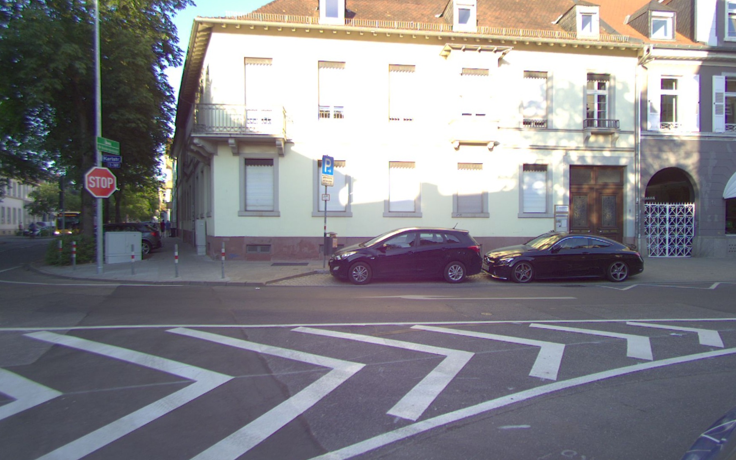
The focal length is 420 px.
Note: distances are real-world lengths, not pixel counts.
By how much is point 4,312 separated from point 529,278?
1153 cm

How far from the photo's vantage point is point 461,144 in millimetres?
16153

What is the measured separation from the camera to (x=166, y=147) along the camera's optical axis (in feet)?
111

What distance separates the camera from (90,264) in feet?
49.9

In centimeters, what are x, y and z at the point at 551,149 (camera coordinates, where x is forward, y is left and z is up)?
(1649, -731, 307)

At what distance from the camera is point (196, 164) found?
21.9m

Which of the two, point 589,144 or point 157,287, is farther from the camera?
point 589,144

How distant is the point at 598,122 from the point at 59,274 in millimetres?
20000

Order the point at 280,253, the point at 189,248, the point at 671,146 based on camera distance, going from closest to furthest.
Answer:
the point at 280,253 → the point at 671,146 → the point at 189,248

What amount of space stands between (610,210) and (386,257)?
11.1m

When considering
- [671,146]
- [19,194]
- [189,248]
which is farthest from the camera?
[19,194]

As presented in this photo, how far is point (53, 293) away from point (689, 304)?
1327 cm

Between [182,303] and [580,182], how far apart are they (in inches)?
602

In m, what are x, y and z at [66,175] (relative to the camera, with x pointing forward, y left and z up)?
(15.68, 11.05, 1.92)

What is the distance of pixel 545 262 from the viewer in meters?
11.7

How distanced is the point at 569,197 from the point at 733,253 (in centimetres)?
747

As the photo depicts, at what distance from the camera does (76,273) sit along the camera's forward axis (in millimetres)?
13114

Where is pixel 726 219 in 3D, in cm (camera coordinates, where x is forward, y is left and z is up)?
(1710, -1486, 42)

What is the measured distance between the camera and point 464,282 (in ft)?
37.9

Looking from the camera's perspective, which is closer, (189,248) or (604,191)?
(604,191)

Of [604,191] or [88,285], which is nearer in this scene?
[88,285]

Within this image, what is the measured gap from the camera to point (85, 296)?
8.97 m

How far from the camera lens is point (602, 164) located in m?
16.9
